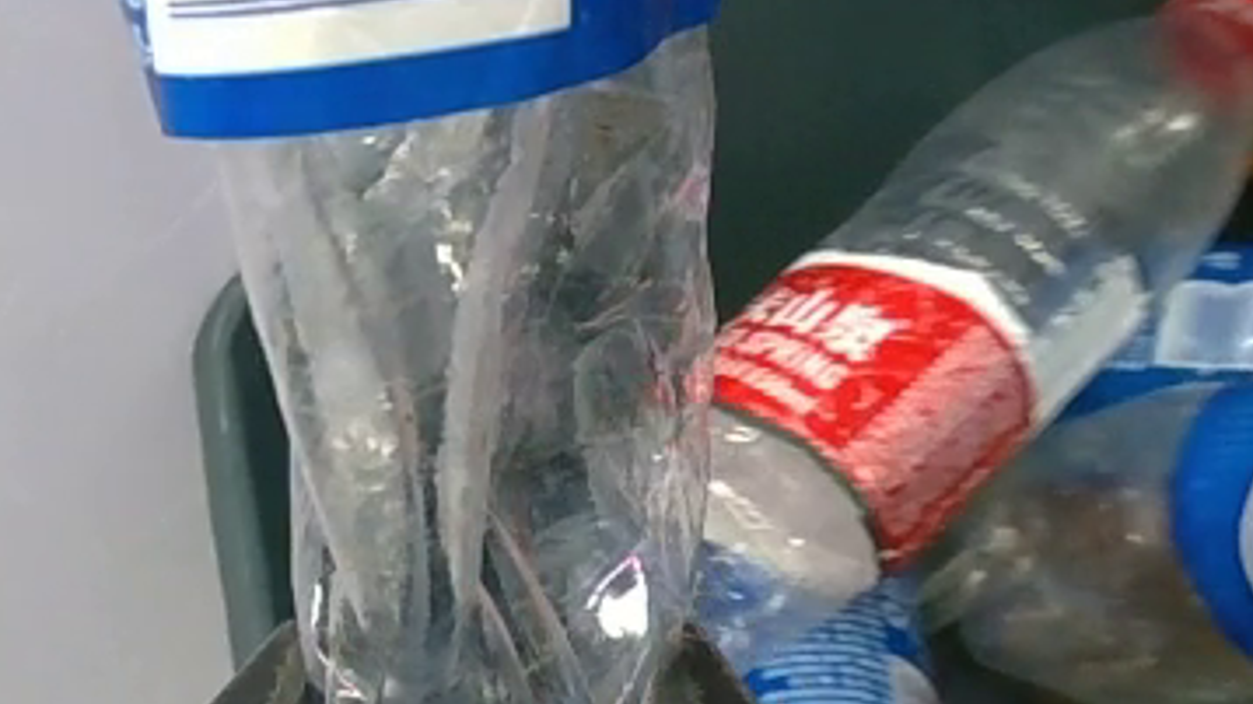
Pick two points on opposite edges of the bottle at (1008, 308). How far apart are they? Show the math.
Physical span ≈ 6.0 cm
Endpoints: (886, 186), (1084, 384)
Span in the image = sqrt((1084 - 886)^2 + (384 - 186)^2) = 280 px
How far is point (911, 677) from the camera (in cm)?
27.6
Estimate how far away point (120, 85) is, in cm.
28.8
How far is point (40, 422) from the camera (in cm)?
30.9
